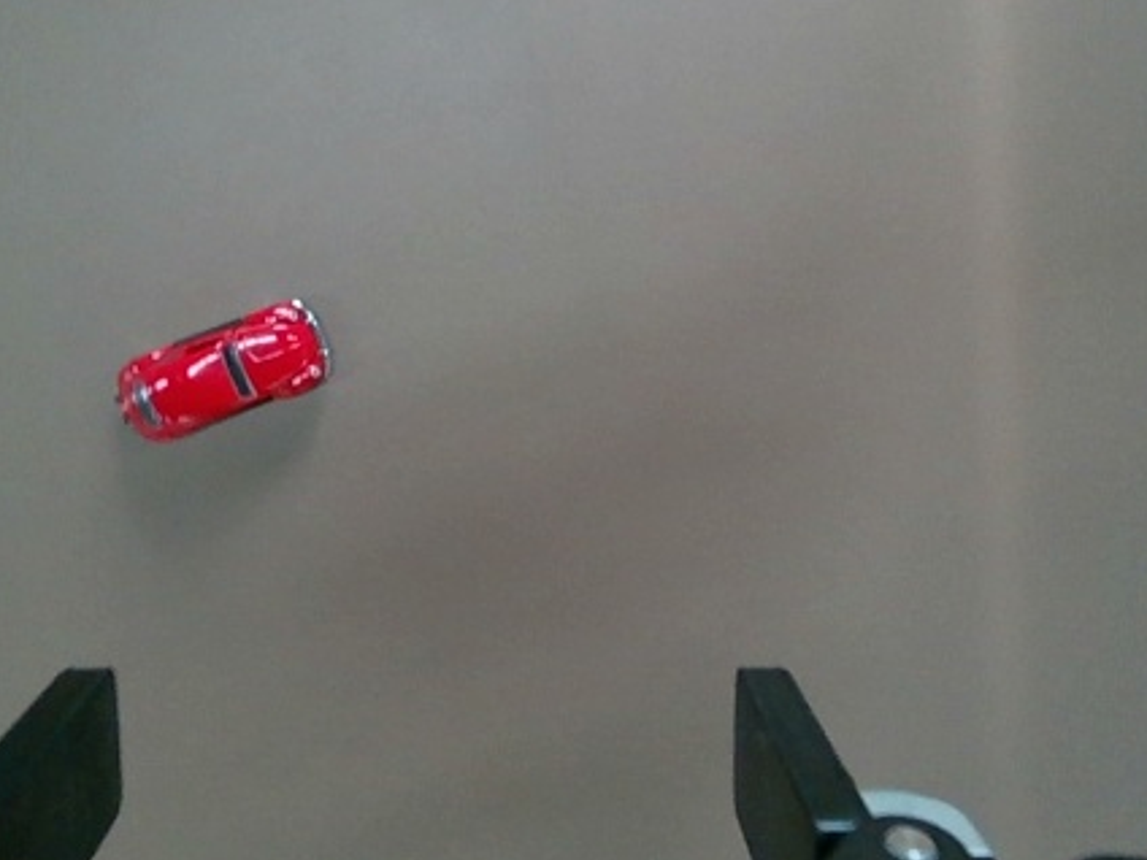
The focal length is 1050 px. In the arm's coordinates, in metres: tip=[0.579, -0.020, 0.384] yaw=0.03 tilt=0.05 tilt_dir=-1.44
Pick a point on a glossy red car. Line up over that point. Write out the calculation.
Glossy red car: pixel (225, 371)
Spot straight below the gripper: (472, 307)
Gap right in the picture ≈ -0.123 m
Gap up in the picture ≈ -0.024 m
Picture right, in the arm's axes = (cos(yaw), sin(yaw)) = (cos(0.03), sin(0.03)) = (1.000, 0.030)
Picture up, in the arm's axes = (-sin(yaw), cos(yaw)) = (-0.030, 1.000)
Move = gap right × picture right + gap up × picture up = -0.123 × (1.000, 0.030) + (-0.024) × (-0.030, 1.000) = (-0.122, -0.028) m
Goal = tip + move = (0.579, -0.020) + (-0.122, -0.028) = (0.457, -0.048) m
Length of the move = √((-0.122)² + (-0.028)²) = 0.125 m
Lined up before the move (within 0.02 m)? 0.125 ≥ 0.02, so no
